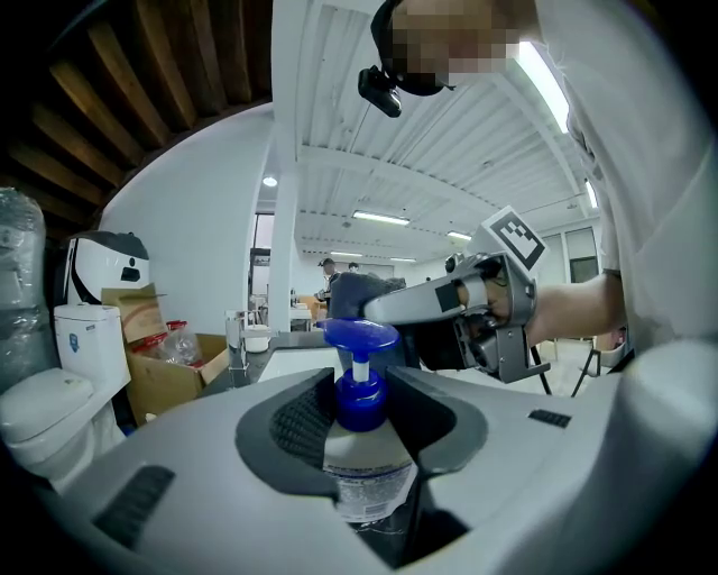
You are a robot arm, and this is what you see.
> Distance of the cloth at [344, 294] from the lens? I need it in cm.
about 16.1 centimetres
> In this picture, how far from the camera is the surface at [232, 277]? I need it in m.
about 1.000 metres
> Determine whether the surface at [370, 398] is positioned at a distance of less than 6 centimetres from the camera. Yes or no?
no
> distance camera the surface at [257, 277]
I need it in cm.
about 598.3 centimetres
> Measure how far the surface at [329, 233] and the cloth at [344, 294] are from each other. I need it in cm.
about 453.1 centimetres
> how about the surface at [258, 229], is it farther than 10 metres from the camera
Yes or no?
no
